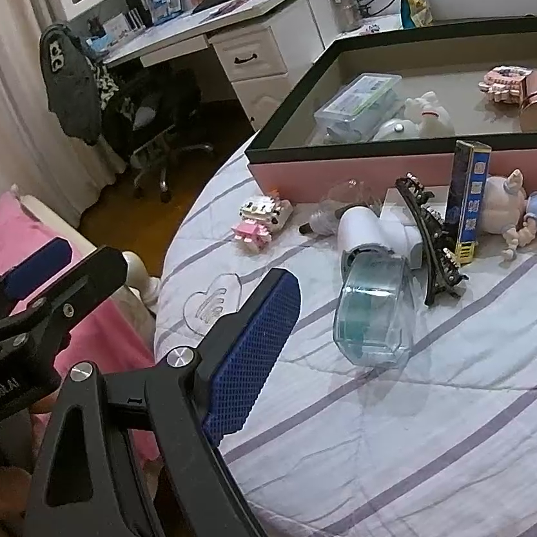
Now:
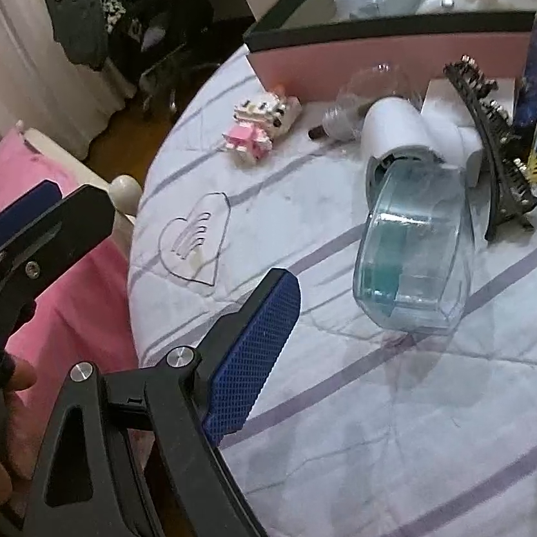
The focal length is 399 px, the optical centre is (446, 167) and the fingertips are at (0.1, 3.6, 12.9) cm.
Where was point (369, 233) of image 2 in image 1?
[342, 300]
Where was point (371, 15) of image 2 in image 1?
[344, 130]
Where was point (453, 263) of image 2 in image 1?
[403, 321]
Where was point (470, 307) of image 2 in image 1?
[415, 351]
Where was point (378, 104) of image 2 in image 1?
[348, 212]
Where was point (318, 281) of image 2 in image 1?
[311, 336]
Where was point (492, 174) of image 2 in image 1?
[428, 259]
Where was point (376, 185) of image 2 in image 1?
[348, 269]
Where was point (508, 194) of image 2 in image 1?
[440, 273]
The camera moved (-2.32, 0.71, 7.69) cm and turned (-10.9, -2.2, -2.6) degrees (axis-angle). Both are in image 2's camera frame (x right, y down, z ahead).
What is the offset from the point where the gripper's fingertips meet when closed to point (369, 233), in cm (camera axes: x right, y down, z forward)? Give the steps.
Match in image 1: (342, 300)
Lens distortion: too large to triangulate
Depth ≈ 12.9 cm
Right of the camera = (x − centre x) × depth ÷ focal length = (369 − 446) × 12.9 ÷ 399 = -2.5 cm
Down from the camera = (y − centre y) × depth ÷ focal length = (233 − 167) × 12.9 ÷ 399 = 2.1 cm
From the fingertips = (right, down, depth) − fingertips = (-2.5, 2.1, 12.9) − (0.1, 3.6, 12.9) = (-2.6, -1.5, 0.0) cm
Would the fingertips close on that exact spot? maybe
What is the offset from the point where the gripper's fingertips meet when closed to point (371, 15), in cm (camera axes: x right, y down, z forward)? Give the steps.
Match in image 1: (344, 130)
Lens distortion: too large to triangulate
Depth ≈ 28.9 cm
Right of the camera ≈ -5.8 cm
Down from the camera ≈ -11.8 cm
From the fingertips = (right, down, depth) − fingertips = (-5.8, -11.8, 28.9) − (0.1, 3.6, 12.9) = (-5.9, -15.4, 16.0) cm
Would the fingertips close on that exact spot? no
